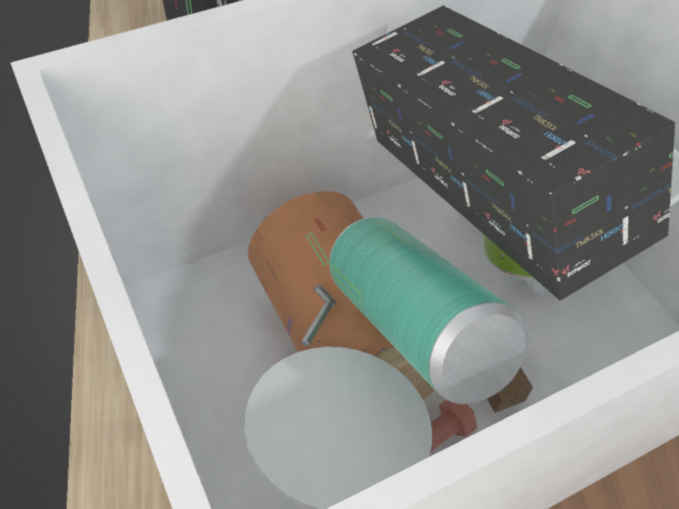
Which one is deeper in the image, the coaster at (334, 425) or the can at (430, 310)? The coaster
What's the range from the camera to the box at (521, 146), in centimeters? 31.6 cm
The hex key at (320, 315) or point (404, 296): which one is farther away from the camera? The hex key at (320, 315)
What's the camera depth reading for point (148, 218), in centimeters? 51.1 cm
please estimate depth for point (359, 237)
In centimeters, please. 41.0 cm
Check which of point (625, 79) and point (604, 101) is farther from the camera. Point (625, 79)
